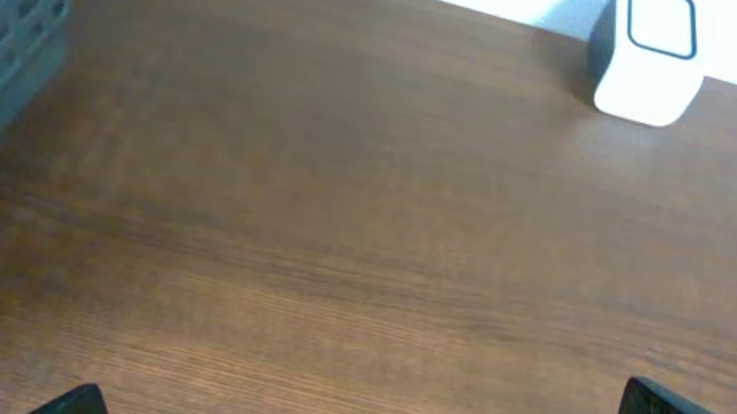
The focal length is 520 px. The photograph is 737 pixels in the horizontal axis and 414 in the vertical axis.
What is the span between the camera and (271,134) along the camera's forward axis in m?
0.41

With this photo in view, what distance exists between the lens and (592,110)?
525 mm

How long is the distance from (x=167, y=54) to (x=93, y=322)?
25.3cm

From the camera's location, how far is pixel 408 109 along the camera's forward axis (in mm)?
465

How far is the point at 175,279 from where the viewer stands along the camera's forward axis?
31.0 cm

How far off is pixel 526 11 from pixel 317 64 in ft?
0.92

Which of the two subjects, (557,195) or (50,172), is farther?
(557,195)

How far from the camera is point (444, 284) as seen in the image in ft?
1.15

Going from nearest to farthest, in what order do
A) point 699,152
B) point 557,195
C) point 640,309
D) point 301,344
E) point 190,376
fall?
point 190,376 → point 301,344 → point 640,309 → point 557,195 → point 699,152

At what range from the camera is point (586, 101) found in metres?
0.53

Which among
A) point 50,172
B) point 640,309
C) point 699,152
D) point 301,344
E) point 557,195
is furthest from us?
point 699,152

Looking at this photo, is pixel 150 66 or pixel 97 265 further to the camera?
pixel 150 66

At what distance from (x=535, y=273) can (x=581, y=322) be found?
0.05m

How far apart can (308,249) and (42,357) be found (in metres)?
0.16

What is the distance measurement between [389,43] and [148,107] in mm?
244

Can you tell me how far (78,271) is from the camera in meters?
0.30

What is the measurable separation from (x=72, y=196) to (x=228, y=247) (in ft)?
0.35

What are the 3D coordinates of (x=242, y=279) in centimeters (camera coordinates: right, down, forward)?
(-7.8, 4.5, 32.0)

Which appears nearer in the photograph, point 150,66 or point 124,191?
point 124,191

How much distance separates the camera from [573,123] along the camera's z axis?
0.50m

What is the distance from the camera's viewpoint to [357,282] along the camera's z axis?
336 millimetres

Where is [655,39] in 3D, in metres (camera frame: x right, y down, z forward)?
(0.276, -0.162, 0.502)

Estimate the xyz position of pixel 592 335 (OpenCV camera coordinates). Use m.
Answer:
(0.152, 0.087, 0.346)
